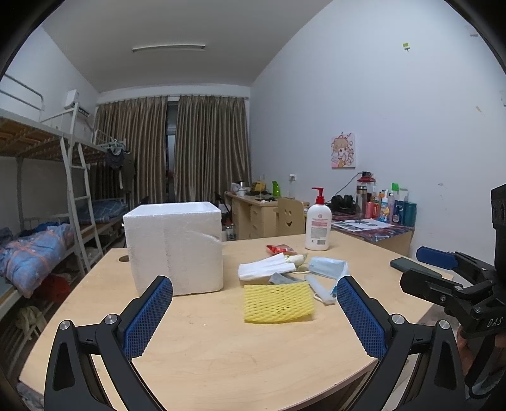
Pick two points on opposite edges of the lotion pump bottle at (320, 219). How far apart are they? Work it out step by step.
True span ≈ 7.8 cm
Endpoints: (306, 218), (331, 220)
Apparent span = √((331 - 306)² + (220 - 218)²) = 25 px
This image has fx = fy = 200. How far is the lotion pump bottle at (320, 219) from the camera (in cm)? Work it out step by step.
Distance = focal length · true span / apparent span = 200 · 7.8 / 25 = 62.4 cm
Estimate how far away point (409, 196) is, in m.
0.946
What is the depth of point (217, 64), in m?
2.574
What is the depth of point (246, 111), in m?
3.642
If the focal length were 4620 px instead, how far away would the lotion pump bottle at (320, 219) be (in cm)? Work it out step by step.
Distance = focal length · true span / apparent span = 4620 · 7.8 / 25 = 1441.4 cm
